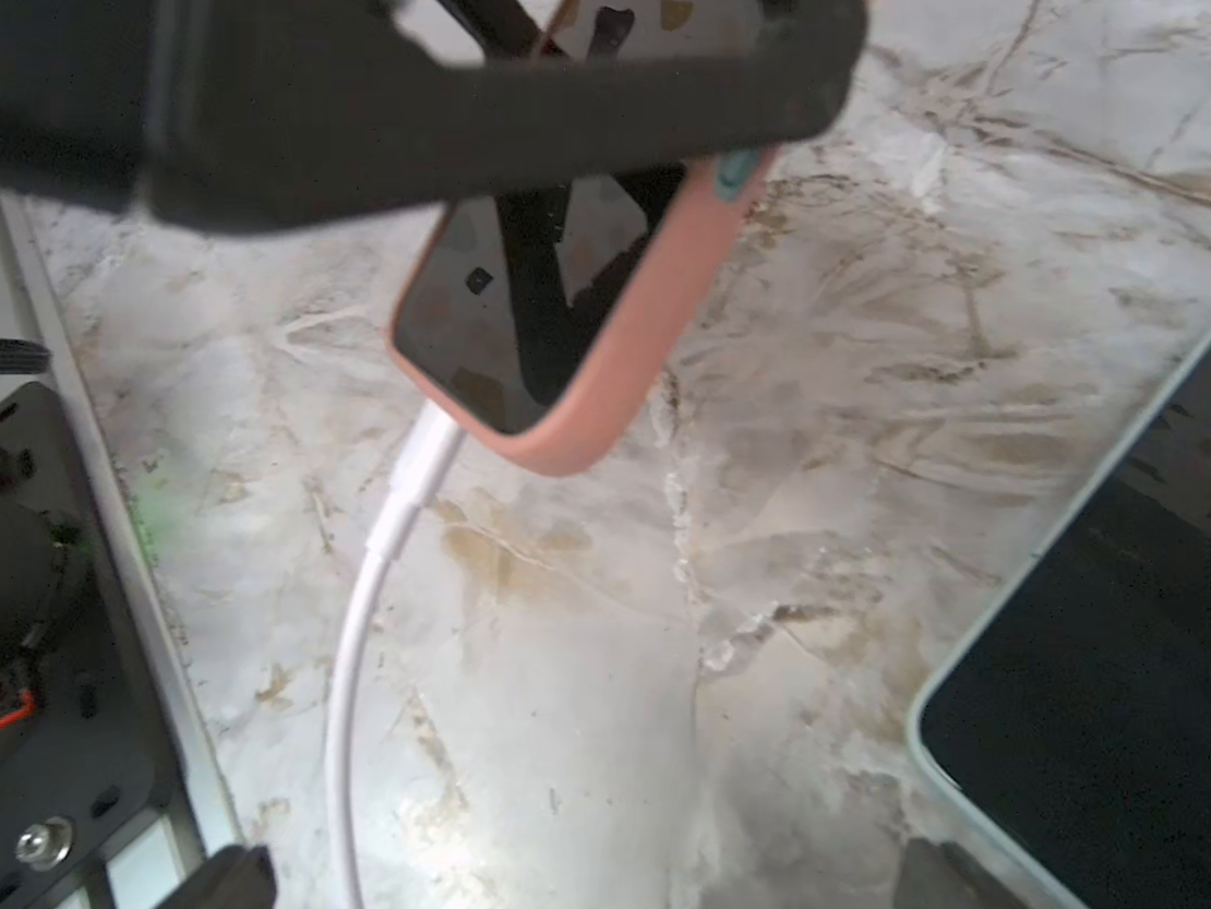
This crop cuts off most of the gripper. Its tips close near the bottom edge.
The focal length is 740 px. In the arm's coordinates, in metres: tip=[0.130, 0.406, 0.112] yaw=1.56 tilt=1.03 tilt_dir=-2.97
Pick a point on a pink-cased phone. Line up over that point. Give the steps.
Pink-cased phone: pixel (576, 428)
Spot straight below the gripper: (711, 907)
Error right in the image ≈ 0.005 m, ignoring height (the point only appears left of the landing spot because of the viewpoint)
Error up in the image ≈ 0.047 m
Image right, in the arm's axes = (cos(yaw), sin(yaw)) = (cos(1.56), sin(1.56)) = (0.011, 1.000)
Image up, in the arm's axes = (-sin(yaw), cos(yaw)) = (-1.000, 0.011)
Move = error right × image right + error up × image up = 0.005 × (0.011, 1.000) + 0.047 × (-1.000, 0.011) = (-0.047, 0.006) m
Goal = tip + move = (0.130, 0.406) + (-0.047, 0.006) = (0.083, 0.412) m
Distance to move = √((-0.047)² + 0.006²) = 0.047 m
Lined up to begin with (within 0.02 m)? 0.047 ≥ 0.02, so no
